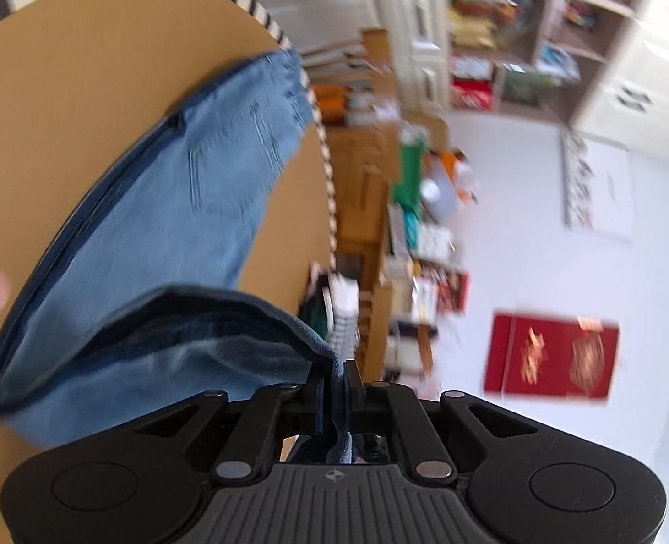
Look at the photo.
Question: in the picture how much farther away the red poster seen at (x=552, y=359) is than point (x=212, y=228)
Answer: about 0.89 metres

Question: in the picture how much farther away point (x=551, y=142) is than point (x=423, y=316)
Answer: about 0.24 metres

Question: in the picture how much farther away point (x=325, y=66) is than point (x=212, y=270)
Answer: about 0.83 metres

Question: How far away from the viewer does point (x=459, y=252) sit?
Answer: about 1.29 metres

Question: Tell me if point (x=493, y=303) is beyond 2 metres from the camera.
Answer: no

Question: Any idea how far the red poster seen at (x=552, y=359) is from point (x=459, y=252)?
Answer: about 0.64 metres

Question: How much distance lies between point (x=423, y=316) and point (x=212, y=270), point to point?
Answer: about 0.85 metres

